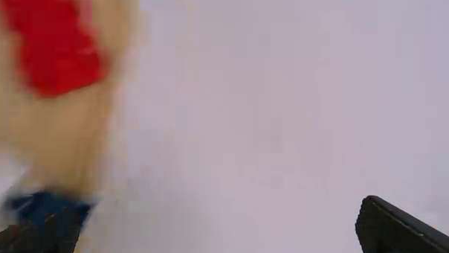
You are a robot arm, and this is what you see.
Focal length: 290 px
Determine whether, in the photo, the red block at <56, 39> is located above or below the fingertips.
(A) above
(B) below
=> A
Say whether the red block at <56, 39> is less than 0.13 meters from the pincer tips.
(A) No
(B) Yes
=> A
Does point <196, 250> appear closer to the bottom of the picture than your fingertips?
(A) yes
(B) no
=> A
